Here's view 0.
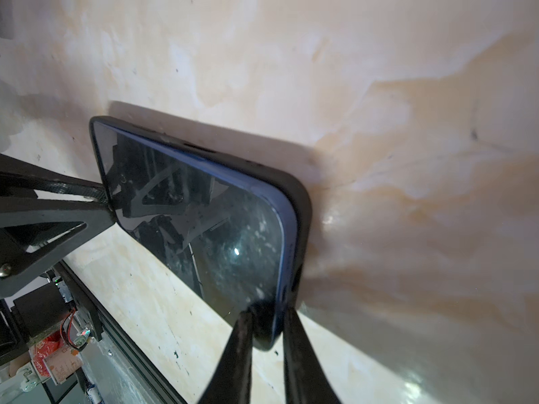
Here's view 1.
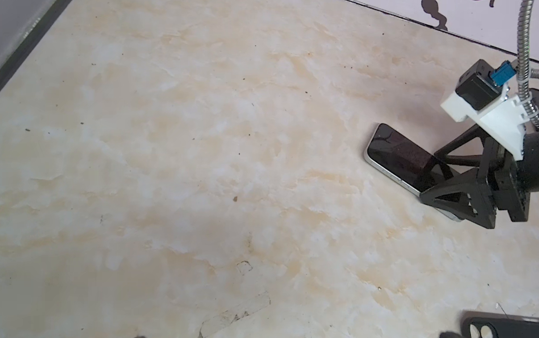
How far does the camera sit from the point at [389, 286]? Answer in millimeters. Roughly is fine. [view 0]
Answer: 76 mm
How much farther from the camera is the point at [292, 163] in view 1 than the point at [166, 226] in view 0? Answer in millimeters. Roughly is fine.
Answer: 244 mm
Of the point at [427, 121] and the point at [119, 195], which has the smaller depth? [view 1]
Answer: the point at [119, 195]
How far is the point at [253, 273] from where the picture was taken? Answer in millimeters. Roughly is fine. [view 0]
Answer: 86 mm
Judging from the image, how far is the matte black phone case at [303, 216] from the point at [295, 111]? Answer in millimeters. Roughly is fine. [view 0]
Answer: 33 mm
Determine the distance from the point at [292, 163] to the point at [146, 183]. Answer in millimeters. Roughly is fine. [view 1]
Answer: 160 mm
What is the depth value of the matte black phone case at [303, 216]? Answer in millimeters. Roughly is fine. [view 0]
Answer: 79 mm
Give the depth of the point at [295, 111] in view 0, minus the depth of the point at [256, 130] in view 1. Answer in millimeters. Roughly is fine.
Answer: -302 mm
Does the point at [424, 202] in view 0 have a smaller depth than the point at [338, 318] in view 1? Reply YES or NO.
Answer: YES
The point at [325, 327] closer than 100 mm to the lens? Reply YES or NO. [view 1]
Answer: NO
